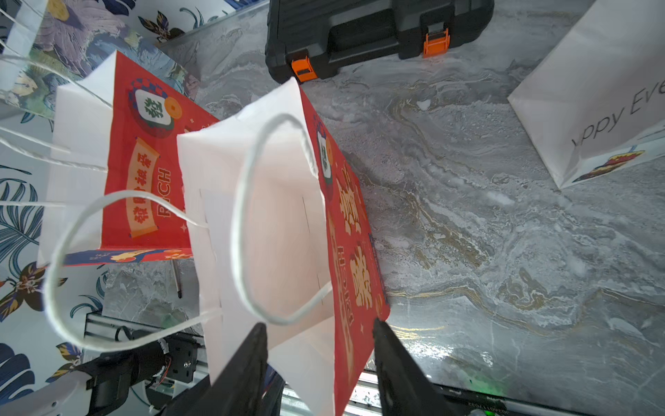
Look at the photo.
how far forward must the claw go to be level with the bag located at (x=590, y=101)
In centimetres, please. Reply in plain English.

The forward offset of the bag located at (x=590, y=101) from the gripper's fingertips along the approach axis is 21.3 centimetres.

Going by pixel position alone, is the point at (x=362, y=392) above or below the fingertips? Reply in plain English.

The point at (x=362, y=392) appears below the fingertips in the photo.

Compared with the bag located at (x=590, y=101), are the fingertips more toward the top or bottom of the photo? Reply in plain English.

The fingertips are nearer the bottom of the photo than the bag located at (x=590, y=101).

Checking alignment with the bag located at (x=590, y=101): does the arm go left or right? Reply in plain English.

Relative to the end effector, the bag located at (x=590, y=101) falls on the right.

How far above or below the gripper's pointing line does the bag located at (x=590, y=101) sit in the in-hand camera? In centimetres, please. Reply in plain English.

The up/down move of the end effector in its own frame that lines it up with the bag located at (x=590, y=101) is 6.7 centimetres up.

